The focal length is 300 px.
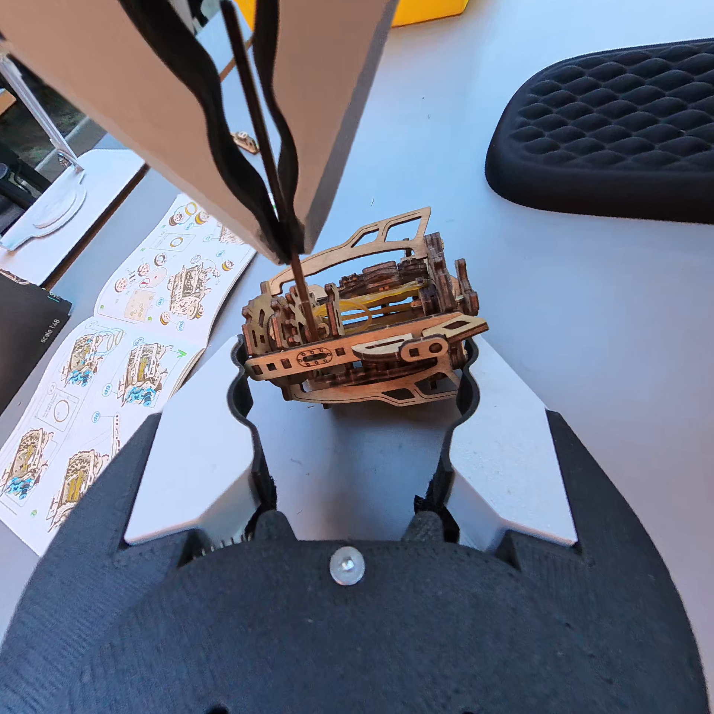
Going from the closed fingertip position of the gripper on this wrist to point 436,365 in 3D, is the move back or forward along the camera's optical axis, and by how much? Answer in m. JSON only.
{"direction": "back", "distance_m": 0.039}

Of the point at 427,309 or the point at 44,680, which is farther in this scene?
the point at 427,309

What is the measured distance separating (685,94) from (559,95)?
63mm

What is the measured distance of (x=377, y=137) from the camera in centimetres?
26.1

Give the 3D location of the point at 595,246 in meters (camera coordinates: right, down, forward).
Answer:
(0.132, -0.061, 0.166)

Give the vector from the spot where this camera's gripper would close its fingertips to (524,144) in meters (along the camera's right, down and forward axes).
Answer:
(0.104, -0.117, 0.032)

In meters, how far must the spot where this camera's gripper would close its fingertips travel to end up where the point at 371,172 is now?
0.164

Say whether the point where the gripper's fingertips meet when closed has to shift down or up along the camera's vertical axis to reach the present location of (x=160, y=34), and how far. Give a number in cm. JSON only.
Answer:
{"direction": "up", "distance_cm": 3.7}

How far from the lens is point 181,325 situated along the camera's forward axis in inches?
8.97

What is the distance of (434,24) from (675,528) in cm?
45.5

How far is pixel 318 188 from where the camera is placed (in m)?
0.073

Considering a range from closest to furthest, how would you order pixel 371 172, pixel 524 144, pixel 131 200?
pixel 524 144
pixel 371 172
pixel 131 200

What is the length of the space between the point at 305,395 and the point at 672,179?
20.8cm

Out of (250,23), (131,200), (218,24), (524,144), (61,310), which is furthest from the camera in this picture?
(218,24)

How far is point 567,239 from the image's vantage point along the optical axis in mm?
172

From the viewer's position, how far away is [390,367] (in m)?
0.117

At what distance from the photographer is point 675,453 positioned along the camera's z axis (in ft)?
0.396

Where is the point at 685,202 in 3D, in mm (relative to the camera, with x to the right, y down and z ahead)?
(164, -77, 150)

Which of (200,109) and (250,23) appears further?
(250,23)

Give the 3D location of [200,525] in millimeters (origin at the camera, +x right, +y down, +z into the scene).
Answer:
(-31, 34, 60)

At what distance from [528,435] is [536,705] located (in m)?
0.052

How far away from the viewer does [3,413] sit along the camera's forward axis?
9.86 inches

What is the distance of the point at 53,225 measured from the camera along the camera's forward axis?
35.0cm

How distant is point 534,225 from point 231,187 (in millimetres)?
182

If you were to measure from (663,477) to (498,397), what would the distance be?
0.298 ft

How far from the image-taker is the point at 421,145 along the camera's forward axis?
240mm

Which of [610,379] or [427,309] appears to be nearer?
[427,309]
